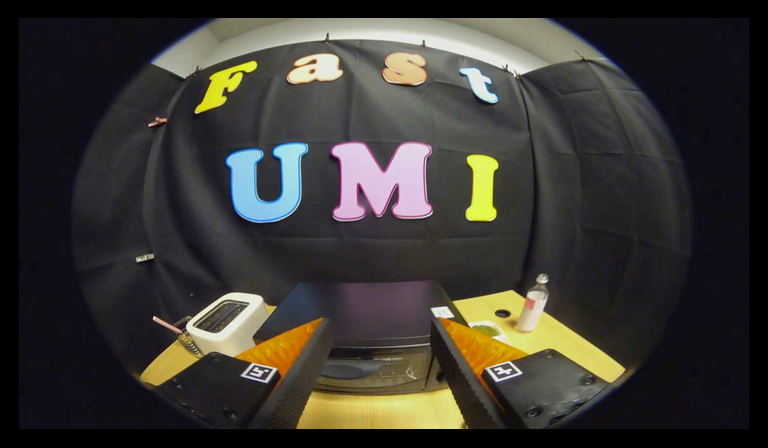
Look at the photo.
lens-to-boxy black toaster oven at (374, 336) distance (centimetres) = 24
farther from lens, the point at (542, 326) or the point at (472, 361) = point at (542, 326)
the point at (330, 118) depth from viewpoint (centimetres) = 69
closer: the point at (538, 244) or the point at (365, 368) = point at (365, 368)
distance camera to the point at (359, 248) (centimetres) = 75
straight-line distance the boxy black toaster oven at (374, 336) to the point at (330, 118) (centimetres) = 78
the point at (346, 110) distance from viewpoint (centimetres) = 70
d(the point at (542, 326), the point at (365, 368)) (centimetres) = 51
